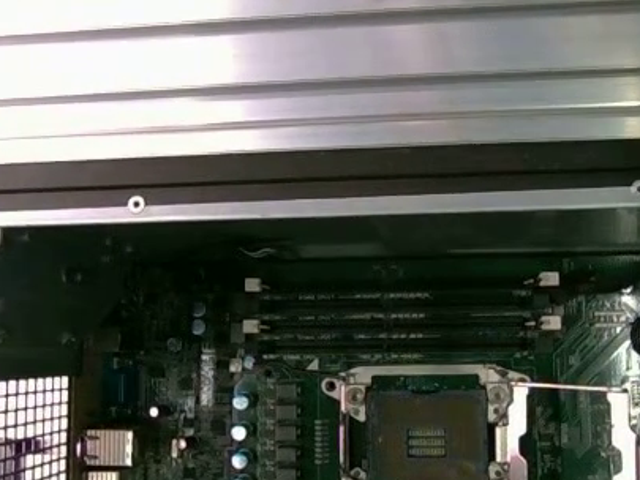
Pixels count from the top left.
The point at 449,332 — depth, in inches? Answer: 12.0 inches from the camera.
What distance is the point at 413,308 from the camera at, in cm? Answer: The point at 413,308 sits about 30.9 centimeters away.
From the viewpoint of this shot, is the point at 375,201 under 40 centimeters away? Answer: yes
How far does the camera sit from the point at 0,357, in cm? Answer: I'd say 23.5 centimeters.
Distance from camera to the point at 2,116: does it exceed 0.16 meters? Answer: yes
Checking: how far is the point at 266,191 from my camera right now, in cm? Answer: I'd say 17.6 centimeters.
